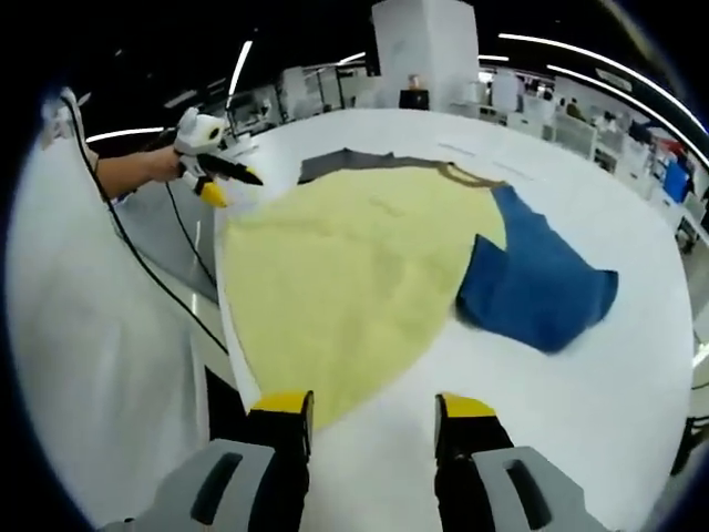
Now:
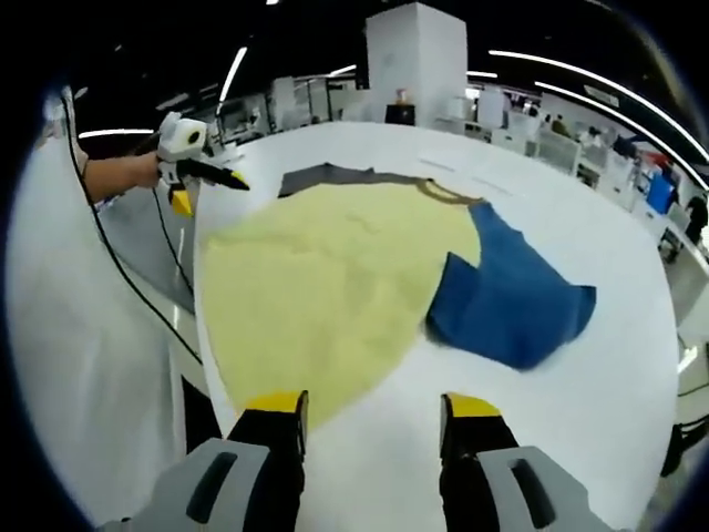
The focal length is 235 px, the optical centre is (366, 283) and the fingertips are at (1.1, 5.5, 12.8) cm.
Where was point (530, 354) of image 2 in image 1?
[556, 337]
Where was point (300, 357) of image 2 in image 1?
[329, 340]
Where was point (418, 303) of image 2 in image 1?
[447, 285]
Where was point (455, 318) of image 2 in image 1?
[485, 301]
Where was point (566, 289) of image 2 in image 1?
[590, 273]
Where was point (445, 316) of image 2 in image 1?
[475, 299]
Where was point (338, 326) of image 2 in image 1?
[366, 309]
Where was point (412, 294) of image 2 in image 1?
[441, 277]
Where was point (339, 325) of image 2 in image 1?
[367, 308]
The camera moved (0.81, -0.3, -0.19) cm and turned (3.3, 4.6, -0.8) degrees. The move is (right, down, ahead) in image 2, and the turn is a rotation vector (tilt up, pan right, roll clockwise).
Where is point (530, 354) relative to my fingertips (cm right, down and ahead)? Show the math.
In image 1: (556, 337)
Lens distortion: too large to triangulate
Depth by eye ≈ 15.5 cm
Right of the camera ≈ 13.7 cm
Down from the camera ≈ 5.9 cm
From the fingertips = (right, down, depth) - fingertips = (13.7, 5.9, 15.5) - (1.1, 5.5, 12.8) = (12.6, 0.4, 2.7) cm
Is that point where the fingertips would close? no
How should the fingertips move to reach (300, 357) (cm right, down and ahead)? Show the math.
In image 1: (329, 340)
Lens distortion: small
With the camera's turn undone = (329, 340) rotated by (-3.3, -4.6, 0.8) degrees = (308, 355)
Disparity in x = 308 - 300 = 8 px, too small to triangulate
Depth by eye ≈ 17.2 cm
Right of the camera ≈ -5.1 cm
Down from the camera ≈ 5.8 cm
From the fingertips = (right, down, depth) - fingertips = (-5.1, 5.8, 17.2) - (1.1, 5.5, 12.8) = (-6.2, 0.3, 4.4) cm
Is that point where the fingertips would close? no
